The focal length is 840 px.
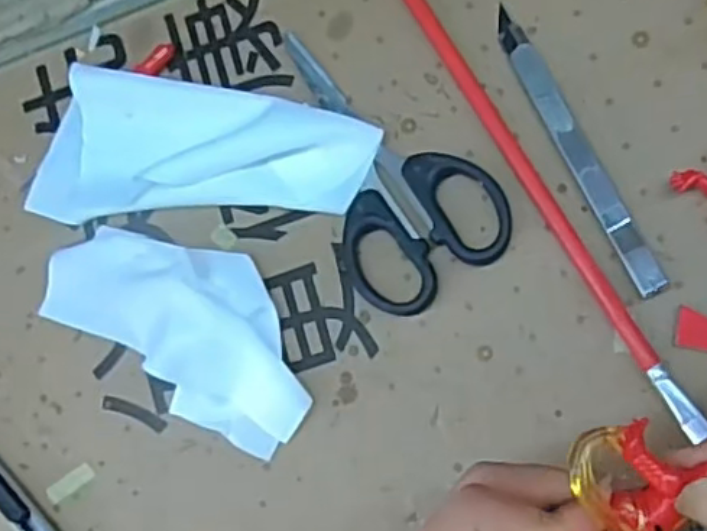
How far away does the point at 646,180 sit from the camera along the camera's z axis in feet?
1.049

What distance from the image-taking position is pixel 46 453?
0.371m

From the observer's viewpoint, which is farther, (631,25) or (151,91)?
(151,91)

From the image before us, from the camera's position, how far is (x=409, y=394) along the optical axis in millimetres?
331

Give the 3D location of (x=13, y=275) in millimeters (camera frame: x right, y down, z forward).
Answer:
(-141, 6, 391)

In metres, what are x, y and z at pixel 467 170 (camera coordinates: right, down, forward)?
(0.048, -0.038, 0.335)

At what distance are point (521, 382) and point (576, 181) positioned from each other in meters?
0.083

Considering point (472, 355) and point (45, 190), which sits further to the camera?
point (45, 190)

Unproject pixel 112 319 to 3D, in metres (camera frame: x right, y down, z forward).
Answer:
(-0.095, 0.023, 0.365)

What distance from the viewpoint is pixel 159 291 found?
1.135 ft

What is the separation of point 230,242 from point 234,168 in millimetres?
30

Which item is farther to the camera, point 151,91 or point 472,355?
point 151,91

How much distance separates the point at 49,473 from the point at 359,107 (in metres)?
0.199

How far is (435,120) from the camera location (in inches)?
13.74

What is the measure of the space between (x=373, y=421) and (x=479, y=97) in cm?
13.9

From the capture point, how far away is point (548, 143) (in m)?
0.333

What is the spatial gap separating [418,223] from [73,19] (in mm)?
175

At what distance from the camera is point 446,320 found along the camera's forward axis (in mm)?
332

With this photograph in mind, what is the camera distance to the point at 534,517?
200 millimetres

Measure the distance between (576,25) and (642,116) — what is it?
4.7cm

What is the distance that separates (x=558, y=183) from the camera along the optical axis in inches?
12.93
